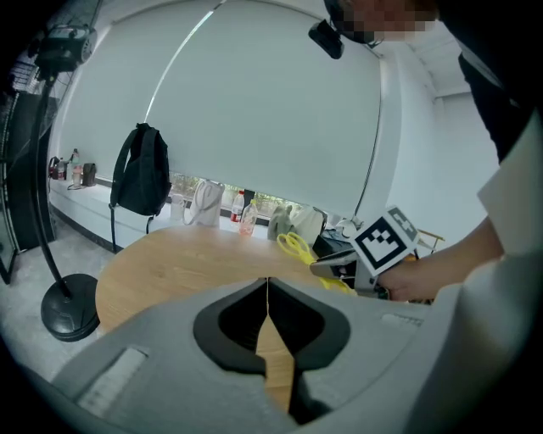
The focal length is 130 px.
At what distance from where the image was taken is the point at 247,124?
0.686 metres

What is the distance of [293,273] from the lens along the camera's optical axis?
0.389m

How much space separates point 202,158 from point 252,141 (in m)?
0.324

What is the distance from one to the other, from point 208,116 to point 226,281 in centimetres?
88.4

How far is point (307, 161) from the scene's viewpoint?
2.672 feet

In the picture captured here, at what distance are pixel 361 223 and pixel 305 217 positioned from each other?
56.7cm

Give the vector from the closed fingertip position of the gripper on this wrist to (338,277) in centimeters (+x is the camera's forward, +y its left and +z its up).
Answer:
(8.6, -11.2, -5.8)

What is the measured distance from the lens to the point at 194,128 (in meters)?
0.635

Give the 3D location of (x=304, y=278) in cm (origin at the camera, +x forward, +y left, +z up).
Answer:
(37.6, -11.0, -20.4)

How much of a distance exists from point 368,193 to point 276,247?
3.150 ft

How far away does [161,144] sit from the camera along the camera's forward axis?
497 mm

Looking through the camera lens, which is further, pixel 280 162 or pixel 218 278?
pixel 280 162

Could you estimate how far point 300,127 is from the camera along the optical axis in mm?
743

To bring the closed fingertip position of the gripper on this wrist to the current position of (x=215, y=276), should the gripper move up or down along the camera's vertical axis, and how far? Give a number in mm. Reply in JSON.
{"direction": "down", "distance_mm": 101}

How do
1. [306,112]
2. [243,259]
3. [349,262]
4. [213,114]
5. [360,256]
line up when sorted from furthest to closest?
[306,112]
[213,114]
[243,259]
[349,262]
[360,256]

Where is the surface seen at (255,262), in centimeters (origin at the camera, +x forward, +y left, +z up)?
(39.5, 4.4, -15.4)

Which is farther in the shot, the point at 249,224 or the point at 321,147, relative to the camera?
the point at 321,147

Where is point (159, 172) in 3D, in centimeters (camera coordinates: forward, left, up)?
(53.7, 57.7, 22.2)

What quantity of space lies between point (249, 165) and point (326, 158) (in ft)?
1.770

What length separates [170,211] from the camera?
0.658 meters

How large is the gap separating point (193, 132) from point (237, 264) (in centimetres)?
80.0

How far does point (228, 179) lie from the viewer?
759 millimetres

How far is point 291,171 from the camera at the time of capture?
815 millimetres

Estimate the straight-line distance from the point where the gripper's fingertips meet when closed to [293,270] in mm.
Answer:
330

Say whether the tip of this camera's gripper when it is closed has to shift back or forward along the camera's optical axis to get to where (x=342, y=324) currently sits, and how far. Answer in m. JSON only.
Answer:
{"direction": "back", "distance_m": 0.068}

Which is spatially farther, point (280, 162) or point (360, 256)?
point (280, 162)

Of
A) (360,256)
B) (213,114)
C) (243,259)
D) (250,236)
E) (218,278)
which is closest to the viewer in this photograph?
(360,256)
